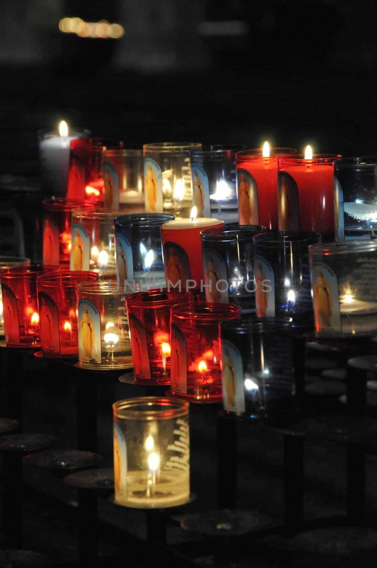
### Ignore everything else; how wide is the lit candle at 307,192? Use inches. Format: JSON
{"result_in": 1.8}

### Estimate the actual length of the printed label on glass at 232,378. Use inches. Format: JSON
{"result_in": 2.1}

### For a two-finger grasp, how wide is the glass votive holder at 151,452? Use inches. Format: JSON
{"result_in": 2.2}

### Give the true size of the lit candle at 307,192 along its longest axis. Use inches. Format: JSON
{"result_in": 2.8}

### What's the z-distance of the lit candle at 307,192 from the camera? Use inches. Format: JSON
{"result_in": 49.6}

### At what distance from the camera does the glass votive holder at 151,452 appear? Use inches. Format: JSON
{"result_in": 42.4}

